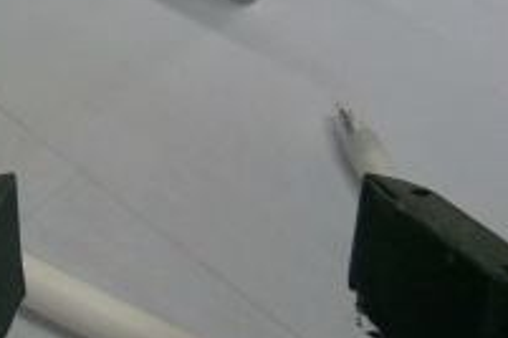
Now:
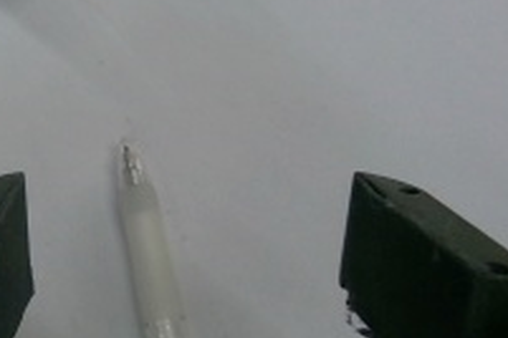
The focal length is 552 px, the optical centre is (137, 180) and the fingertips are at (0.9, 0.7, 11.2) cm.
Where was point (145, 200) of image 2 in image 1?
[368, 142]
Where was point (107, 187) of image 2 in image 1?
[328, 143]
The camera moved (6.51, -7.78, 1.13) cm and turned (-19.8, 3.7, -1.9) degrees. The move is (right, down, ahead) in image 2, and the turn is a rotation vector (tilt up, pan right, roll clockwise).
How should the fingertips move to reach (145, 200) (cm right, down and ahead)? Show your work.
In image 1: (368, 142)
Lens distortion: small
Without the rotation = (368, 142) rotated by (19.8, -3.7, 1.9) degrees = (349, -51)
Shift in y = -51 - 200 = -251 px
Pixels from centre = -51 - 180 = -231 px
Depth = (focal length * move down - pixels from centre * move ahead) / shift = (552 * (-7.78) - (-231) * 1.13) / (-251) = (-4294.56 - (-261.03)) / (-251) = -4033.53 / (-251) = 16.1 cm
Right of the camera = (x - centre x) * depth / focal length = (145 - 137) * 16.1 / 552 = 0.2 cm
Down from the camera = (y - centre y) * depth / focal length = (200 - 180) * 16.1 / 552 = 0.6 cm
From the fingertips = (right, down, depth) - fingertips = (0.2, 0.6, 16.1) - (0.9, 0.7, 11.2) = (-0.7, -0.1, 4.9) cm
Would the fingertips close on that exact spot? no
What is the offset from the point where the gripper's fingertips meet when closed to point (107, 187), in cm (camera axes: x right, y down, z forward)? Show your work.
In image 1: (328, 143)
Lens distortion: small
Without the rotation = (328, 143) rotated by (19.8, -3.7, 1.9) degrees = (308, -52)
Shift in y = -52 - 187 = -239 px
Pixels from centre = -52 - 180 = -232 px
Depth = (focal length * move down - pixels from centre * move ahead) / shift = (552 * (-7.78) - (-232) * 1.13) / (-239) = (-4294.56 - (-262.16)) / (-239) = -4032.4 / (-239) = 16.9 cm
Right of the camera = (x - centre x) * depth / focal length = (107 - 137) * 16.9 / 552 = -0.9 cm
Down from the camera = (y - centre y) * depth / focal length = (187 - 180) * 16.9 / 552 = 0.2 cm
From the fingertips = (right, down, depth) - fingertips = (-0.9, 0.2, 16.9) - (0.9, 0.7, 11.2) = (-1.8, -0.5, 5.7) cm
Would the fingertips close on that exact spot? no
